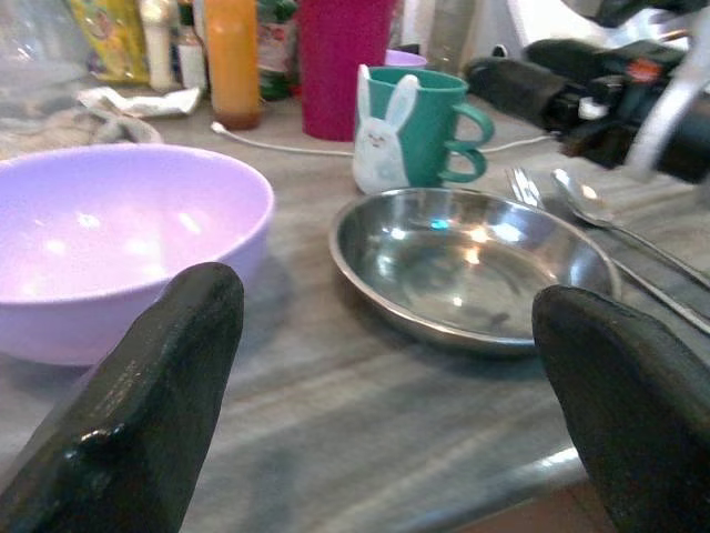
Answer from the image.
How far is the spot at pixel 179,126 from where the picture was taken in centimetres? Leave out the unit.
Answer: 48.4
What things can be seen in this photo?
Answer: A purple bowl, a shiny metal bowl, a green mug, a white bunny figure, a fork, a spoon, a dark pink container, some bottles and parts of a robot are in view.
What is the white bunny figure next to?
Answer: It is next to the green mug, behind the metal bowl.
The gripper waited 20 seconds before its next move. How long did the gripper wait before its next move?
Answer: 20 seconds
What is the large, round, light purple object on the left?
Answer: A bowl
